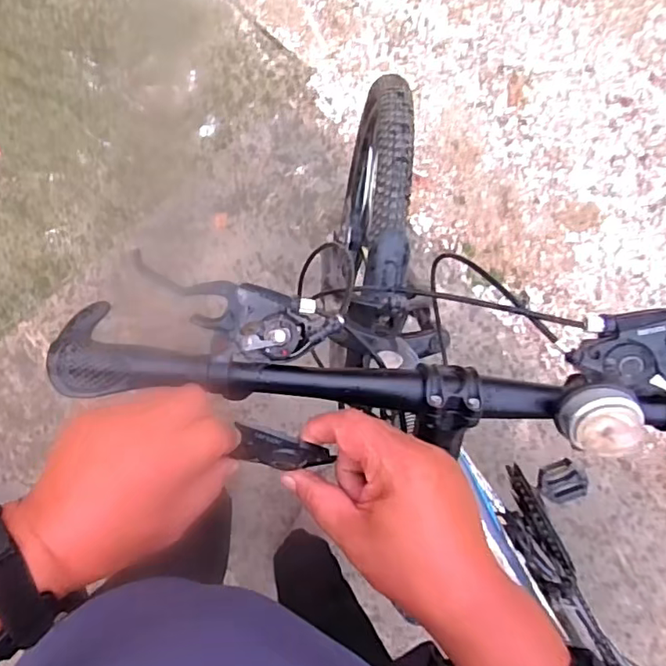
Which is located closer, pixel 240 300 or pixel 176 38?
pixel 240 300

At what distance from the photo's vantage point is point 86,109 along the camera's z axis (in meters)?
1.160

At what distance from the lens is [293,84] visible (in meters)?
1.227

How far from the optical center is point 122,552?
0.293m

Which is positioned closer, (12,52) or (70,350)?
(70,350)

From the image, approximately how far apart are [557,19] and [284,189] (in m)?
0.720

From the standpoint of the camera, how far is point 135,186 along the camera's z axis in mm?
1150

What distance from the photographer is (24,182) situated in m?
1.135

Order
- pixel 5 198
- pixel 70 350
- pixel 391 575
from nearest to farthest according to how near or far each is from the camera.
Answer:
pixel 391 575 → pixel 70 350 → pixel 5 198

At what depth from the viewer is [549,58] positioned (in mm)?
1281

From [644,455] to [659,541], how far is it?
16.6 centimetres

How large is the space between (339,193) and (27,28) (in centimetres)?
84.0

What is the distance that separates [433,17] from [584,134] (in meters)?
0.425

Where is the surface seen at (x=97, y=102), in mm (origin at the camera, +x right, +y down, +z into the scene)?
(-557, -543, 1163)

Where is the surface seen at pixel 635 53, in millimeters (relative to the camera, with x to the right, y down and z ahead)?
(643, -623, 1304)

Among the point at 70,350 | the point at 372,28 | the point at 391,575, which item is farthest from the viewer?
the point at 372,28

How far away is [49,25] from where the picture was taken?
115.2cm

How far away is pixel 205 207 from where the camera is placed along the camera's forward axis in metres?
1.181

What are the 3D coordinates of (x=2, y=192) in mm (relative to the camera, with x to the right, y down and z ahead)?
(-768, -325, 1120)

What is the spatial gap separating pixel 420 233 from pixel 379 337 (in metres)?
0.664

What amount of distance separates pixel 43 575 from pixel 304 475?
16.0 cm

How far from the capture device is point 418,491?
0.307 m

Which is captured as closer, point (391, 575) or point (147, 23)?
point (391, 575)
